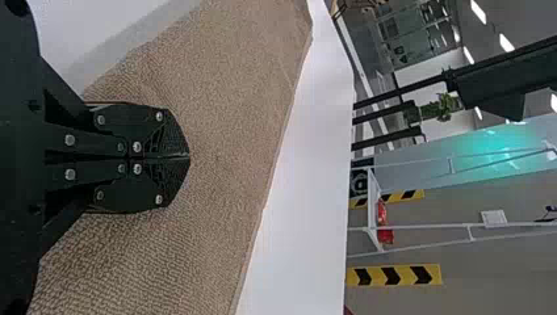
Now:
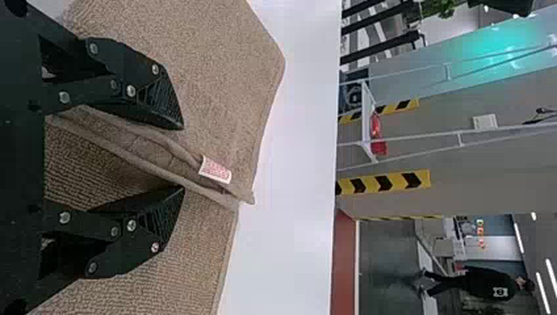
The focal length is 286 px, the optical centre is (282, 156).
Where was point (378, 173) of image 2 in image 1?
[385, 264]
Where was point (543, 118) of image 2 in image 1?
[554, 218]
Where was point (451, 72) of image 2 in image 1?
[454, 166]
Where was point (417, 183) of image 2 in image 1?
[427, 278]
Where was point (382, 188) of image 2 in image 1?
[390, 281]
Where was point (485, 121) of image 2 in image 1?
[494, 216]
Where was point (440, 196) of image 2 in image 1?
[454, 296]
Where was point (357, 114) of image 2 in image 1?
[363, 201]
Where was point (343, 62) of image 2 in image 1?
[349, 149]
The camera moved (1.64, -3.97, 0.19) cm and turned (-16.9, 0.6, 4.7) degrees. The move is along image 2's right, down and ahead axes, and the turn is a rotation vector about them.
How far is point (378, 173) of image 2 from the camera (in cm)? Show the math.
In image 1: (385, 264)
Lens distortion: small
With the camera's turn undone = (385, 264) rotated by (16.9, -0.6, -4.7) degrees = (380, 167)
Shift in y = 167 - 173 = -6 px, too small to triangulate
Depth: about 209.0 cm
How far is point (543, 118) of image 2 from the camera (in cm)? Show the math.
In image 1: (554, 218)
Lens distortion: small
With the camera's turn undone = (554, 218) rotated by (16.9, -0.6, -4.7) degrees = (547, 111)
Shift in y = 111 - 118 = -7 px, too small to triangulate
Depth: about 167.7 cm
